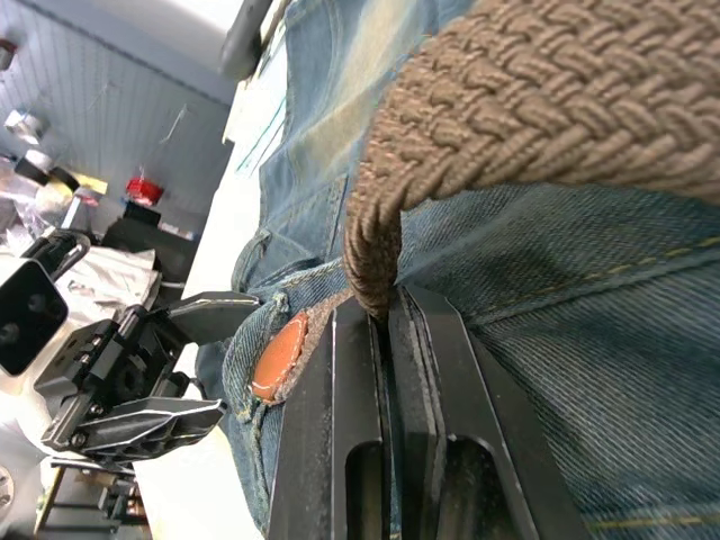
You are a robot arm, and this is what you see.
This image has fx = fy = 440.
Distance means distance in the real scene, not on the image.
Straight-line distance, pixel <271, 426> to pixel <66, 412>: 4.6 inches.
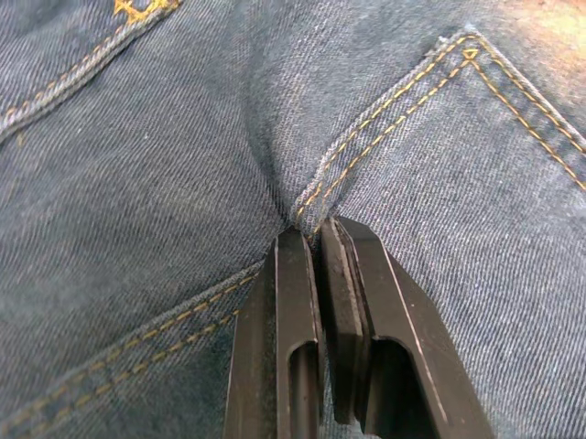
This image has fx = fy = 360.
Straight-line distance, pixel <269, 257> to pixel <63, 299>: 2.2 inches.
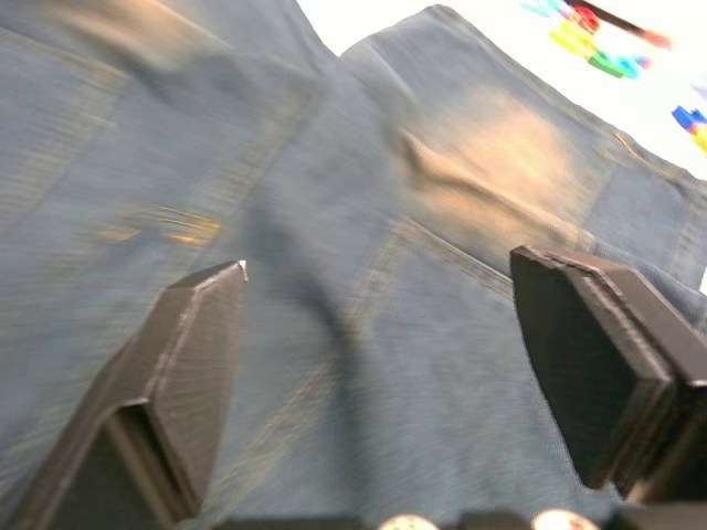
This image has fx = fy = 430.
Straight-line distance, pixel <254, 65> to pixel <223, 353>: 9.3 inches.
